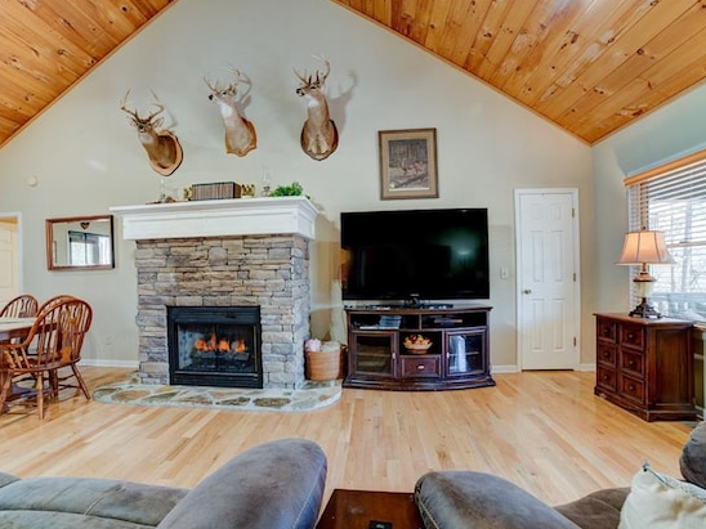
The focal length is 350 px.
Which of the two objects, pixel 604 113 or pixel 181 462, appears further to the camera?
pixel 604 113

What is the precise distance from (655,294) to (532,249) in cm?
109

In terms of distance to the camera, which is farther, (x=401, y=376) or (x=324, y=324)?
(x=324, y=324)

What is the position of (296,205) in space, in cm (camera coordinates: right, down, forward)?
(-53, -55, 323)

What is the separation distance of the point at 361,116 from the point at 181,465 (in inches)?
143

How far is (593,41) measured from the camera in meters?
2.78

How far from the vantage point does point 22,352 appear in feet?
8.96

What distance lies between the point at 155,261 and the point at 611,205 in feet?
15.5

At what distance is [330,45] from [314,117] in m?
0.96

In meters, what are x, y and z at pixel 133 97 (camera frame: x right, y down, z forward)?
(-2.71, -2.06, 4.18)

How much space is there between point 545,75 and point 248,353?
3.92 metres

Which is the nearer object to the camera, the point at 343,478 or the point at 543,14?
the point at 343,478

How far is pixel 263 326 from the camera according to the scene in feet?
10.8

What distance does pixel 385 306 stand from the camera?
11.9 ft

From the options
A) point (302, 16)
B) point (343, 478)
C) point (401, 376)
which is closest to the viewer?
point (343, 478)

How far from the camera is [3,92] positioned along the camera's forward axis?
12.7ft

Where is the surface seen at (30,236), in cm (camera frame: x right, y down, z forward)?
(-420, -37, 435)

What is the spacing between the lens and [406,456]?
2146 mm

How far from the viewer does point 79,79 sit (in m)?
4.25

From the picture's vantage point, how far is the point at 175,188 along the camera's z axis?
13.5ft

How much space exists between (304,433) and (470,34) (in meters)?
3.81

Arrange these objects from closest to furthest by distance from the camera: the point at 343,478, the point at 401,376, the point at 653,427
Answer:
1. the point at 343,478
2. the point at 653,427
3. the point at 401,376

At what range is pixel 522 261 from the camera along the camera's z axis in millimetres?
3884
